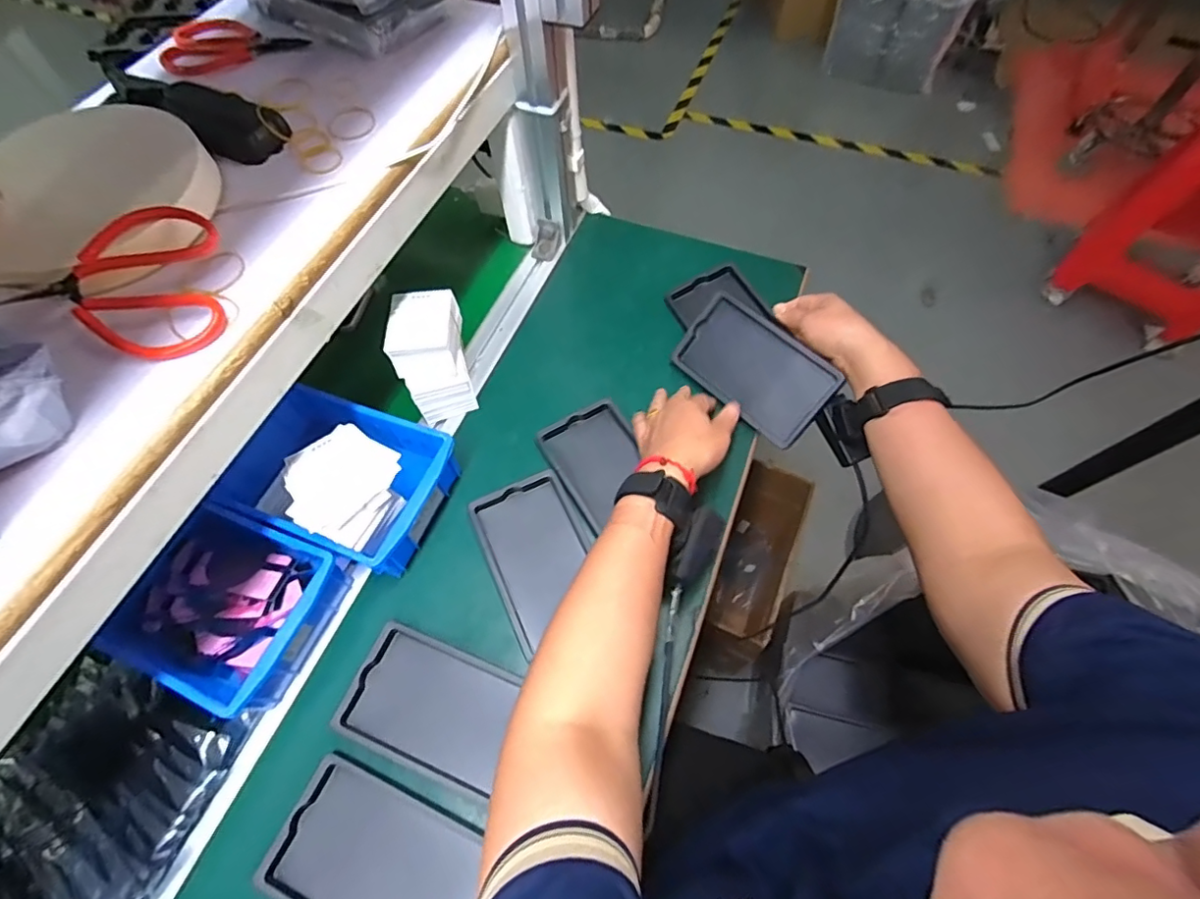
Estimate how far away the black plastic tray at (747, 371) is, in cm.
56.6
